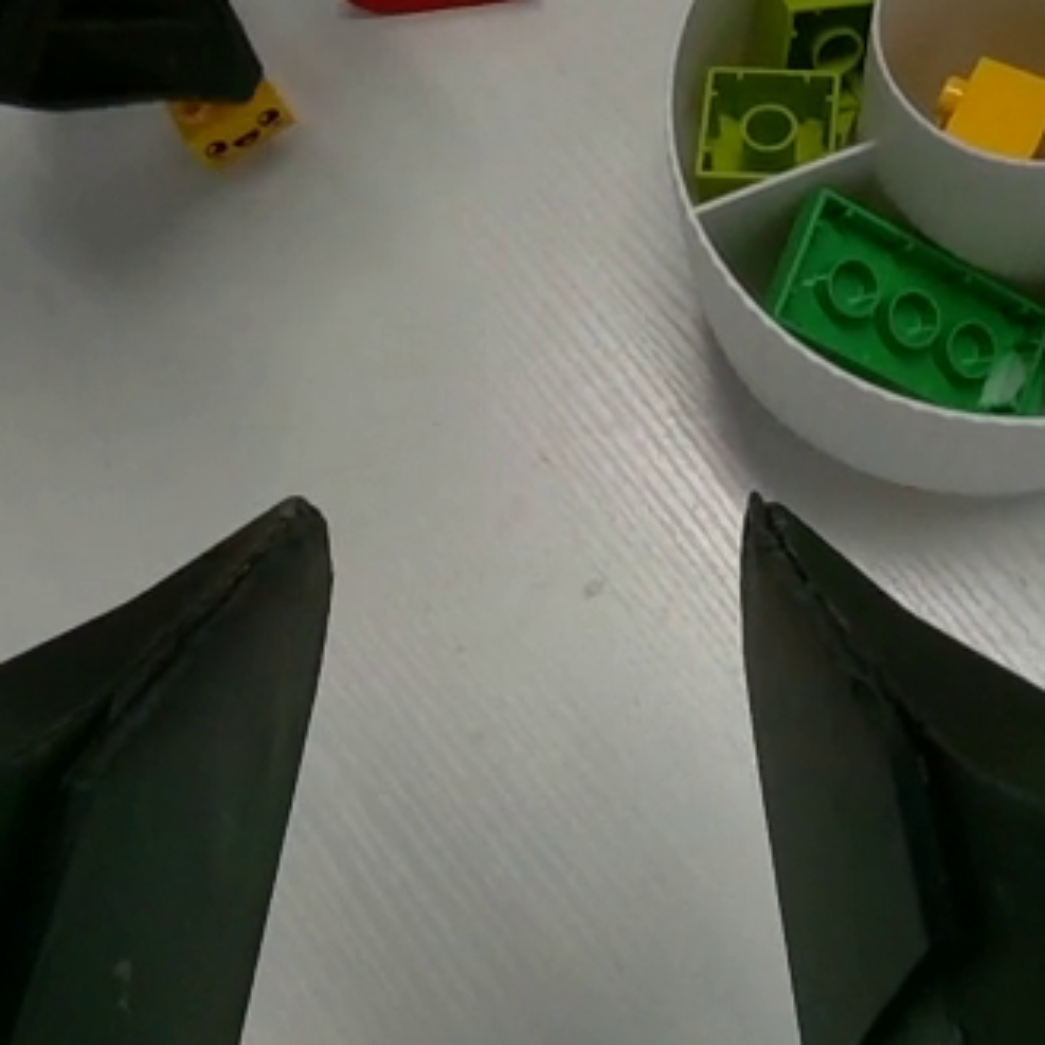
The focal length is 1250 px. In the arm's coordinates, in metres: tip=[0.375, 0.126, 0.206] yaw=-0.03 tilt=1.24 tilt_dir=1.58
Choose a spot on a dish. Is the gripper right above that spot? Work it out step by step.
Dish: at (840, 424)
Where the gripper would land: (646, 704)
Offset right in the picture ≈ 0.048 m
Offset up in the picture ≈ 0.053 m
Picture right, in the arm's axes = (cos(yaw), sin(yaw)) = (cos(-0.03), sin(-0.03)) = (1.000, -0.030)
Picture up, in the arm's axes = (-sin(yaw), cos(yaw)) = (0.030, 1.000)
Move = offset right × picture right + offset up × picture up = 0.048 × (1.000, -0.030) + 0.053 × (0.030, 1.000) = (0.050, 0.052) m
Target = tip + move = (0.375, 0.126) + (0.050, 0.052) = (0.425, 0.178) m
Distance to move = √(0.050² + 0.052²) = 0.072 m
Lined up (within 0.02 m)? 0.072 ≥ 0.02, so no
